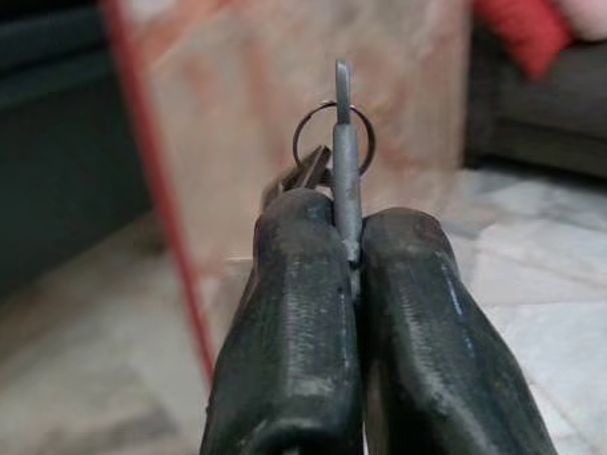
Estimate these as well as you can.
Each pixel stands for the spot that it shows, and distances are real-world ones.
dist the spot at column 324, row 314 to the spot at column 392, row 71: 737 mm.
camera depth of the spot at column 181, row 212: 428 mm.
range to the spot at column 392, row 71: 752 mm.
